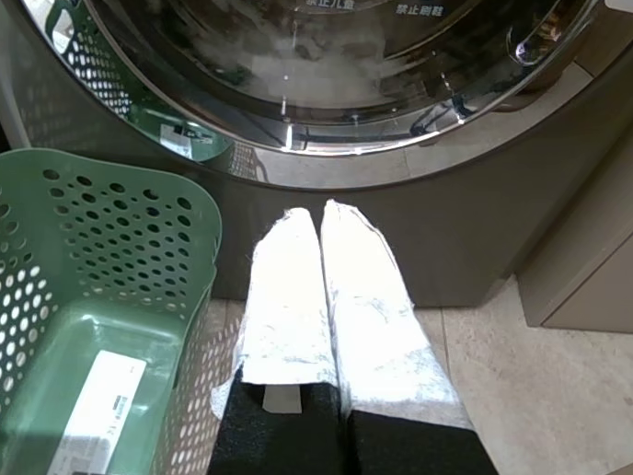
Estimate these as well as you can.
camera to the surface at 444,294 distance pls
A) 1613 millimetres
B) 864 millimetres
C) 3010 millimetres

B)

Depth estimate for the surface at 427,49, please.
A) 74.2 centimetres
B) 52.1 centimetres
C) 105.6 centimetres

B)

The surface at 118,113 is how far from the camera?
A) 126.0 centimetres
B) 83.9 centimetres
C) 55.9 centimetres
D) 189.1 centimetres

C)

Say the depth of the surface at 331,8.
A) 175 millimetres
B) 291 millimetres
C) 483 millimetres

C)

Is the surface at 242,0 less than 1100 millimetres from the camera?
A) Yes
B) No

A)

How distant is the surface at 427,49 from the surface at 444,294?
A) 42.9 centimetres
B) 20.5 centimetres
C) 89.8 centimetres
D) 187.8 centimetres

A)

